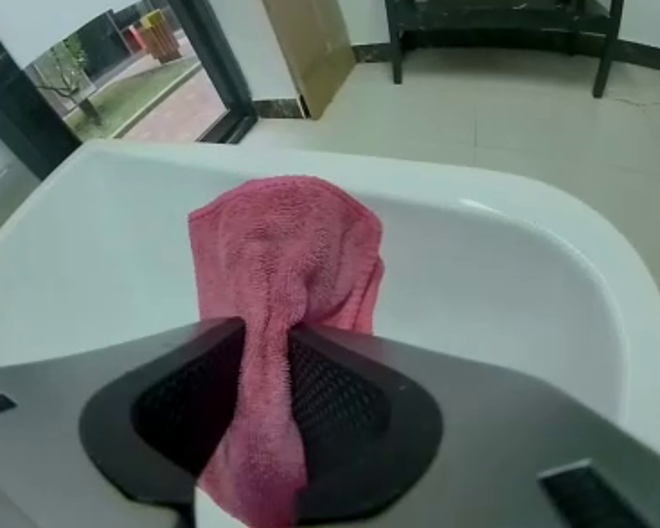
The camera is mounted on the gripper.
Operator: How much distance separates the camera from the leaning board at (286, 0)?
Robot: The leaning board at (286, 0) sits about 71.0 cm away.
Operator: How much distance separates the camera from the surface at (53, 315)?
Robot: The surface at (53, 315) sits about 34.5 cm away.
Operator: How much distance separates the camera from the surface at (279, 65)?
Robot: The surface at (279, 65) sits about 86.0 cm away.
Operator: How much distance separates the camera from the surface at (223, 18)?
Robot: The surface at (223, 18) sits about 71.6 cm away.
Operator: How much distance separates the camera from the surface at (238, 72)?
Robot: The surface at (238, 72) sits about 93.1 cm away.
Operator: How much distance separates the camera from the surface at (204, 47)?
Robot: The surface at (204, 47) sits about 78.9 cm away.
